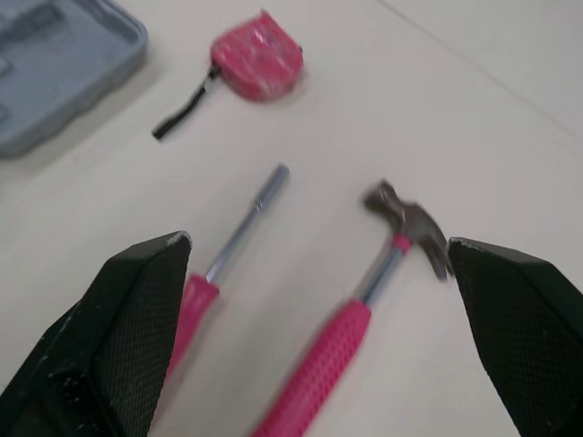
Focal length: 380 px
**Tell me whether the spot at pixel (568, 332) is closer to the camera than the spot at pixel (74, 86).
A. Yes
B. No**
A.

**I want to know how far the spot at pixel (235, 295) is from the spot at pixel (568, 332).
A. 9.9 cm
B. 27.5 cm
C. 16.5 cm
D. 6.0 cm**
C.

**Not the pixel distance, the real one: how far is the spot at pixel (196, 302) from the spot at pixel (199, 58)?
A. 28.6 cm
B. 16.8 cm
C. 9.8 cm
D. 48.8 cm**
B.

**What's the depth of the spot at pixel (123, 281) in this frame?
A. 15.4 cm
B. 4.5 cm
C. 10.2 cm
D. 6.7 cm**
D.

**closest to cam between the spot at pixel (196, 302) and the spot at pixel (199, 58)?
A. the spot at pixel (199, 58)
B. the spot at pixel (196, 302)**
B.

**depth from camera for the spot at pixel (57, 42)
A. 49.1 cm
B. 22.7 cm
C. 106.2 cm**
B.

